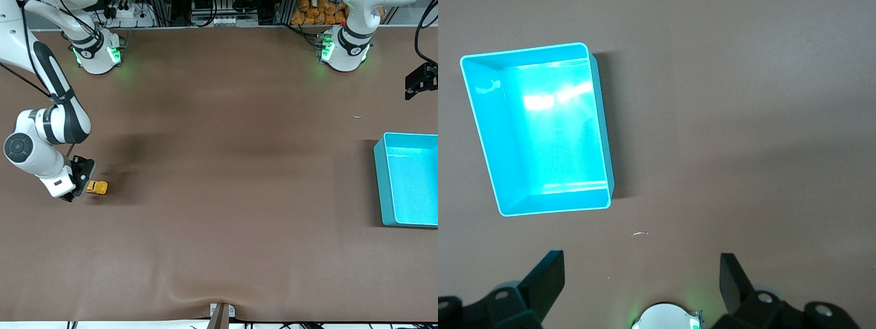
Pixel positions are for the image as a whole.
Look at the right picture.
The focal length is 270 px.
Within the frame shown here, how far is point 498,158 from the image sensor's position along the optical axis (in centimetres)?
56.3

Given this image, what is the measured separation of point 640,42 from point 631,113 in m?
0.15

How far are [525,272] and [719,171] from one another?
0.58 meters

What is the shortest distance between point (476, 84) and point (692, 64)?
17.26 inches

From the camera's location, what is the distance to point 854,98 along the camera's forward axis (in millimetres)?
582

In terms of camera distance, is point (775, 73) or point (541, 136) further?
point (541, 136)

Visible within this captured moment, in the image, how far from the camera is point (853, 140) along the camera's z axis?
60.6cm

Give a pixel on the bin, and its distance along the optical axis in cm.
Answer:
(479, 124), 51.4 cm

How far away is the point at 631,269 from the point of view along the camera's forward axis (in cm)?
70.3

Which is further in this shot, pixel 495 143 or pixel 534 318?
pixel 495 143

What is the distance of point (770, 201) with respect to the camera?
64.8cm

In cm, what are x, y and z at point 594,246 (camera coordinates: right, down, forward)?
(-16.9, 20.5, 68.9)

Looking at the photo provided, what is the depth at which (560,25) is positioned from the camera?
0.56 meters

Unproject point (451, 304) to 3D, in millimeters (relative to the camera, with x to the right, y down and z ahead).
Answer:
(-79, 52, 100)

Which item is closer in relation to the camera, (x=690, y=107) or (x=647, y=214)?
(x=690, y=107)

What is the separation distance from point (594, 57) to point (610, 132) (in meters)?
0.16

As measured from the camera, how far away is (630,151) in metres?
0.62

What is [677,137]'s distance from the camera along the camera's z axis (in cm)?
61.3
